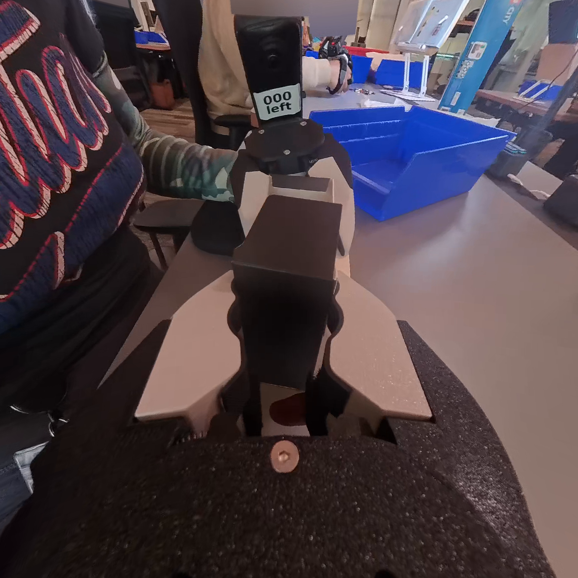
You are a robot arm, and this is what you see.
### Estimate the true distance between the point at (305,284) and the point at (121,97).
361 millimetres.

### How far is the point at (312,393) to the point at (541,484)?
158 millimetres.

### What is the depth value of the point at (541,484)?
160 millimetres.

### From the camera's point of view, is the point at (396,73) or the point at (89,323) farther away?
The point at (396,73).

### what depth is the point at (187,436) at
63 millimetres.

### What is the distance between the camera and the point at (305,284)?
103 millimetres.

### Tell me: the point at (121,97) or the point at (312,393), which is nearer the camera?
The point at (312,393).

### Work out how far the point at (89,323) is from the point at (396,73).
1735 millimetres.

